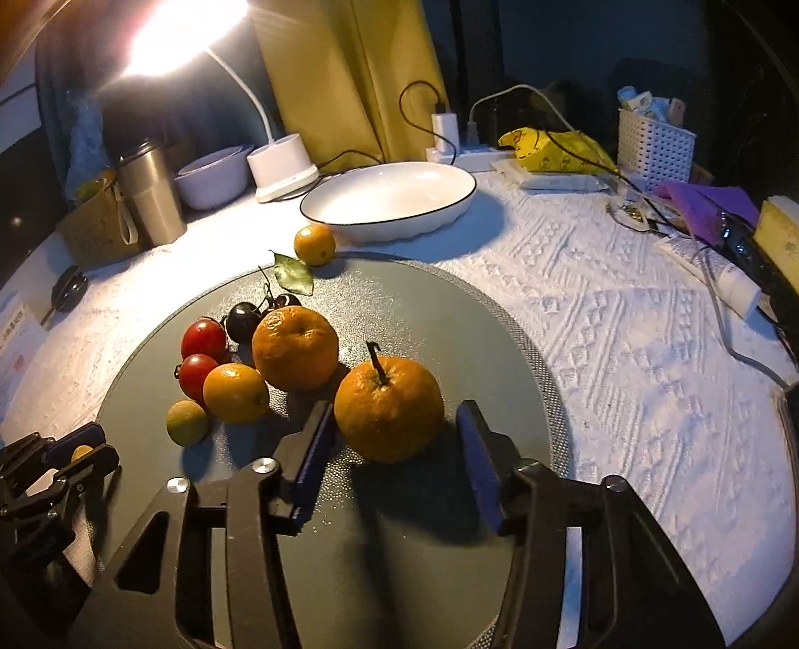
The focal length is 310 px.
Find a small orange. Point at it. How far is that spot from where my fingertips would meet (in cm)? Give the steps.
Where the fingertips would meet: pixel (398, 412), depth ≈ 12.9 cm
Small orange: pixel (314, 244), depth ≈ 22.4 cm
Ahead = object depth - fingertip depth = 22.4 - 12.9 = 9.5 cm
Right of the fingertips ≈ -6.3 cm
Down from the fingertips ≈ -10.0 cm
Distance = √(ahead² + right² + down²) = √(9.5² + (-6.3)² + (-10.0)²) = 15.2 cm
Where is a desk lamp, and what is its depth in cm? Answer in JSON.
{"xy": [273, 172], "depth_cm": 40.7}
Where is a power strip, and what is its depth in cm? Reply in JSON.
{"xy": [473, 159], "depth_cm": 36.5}
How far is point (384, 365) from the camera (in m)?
0.11
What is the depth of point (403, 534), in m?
0.10
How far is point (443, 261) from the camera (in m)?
0.23
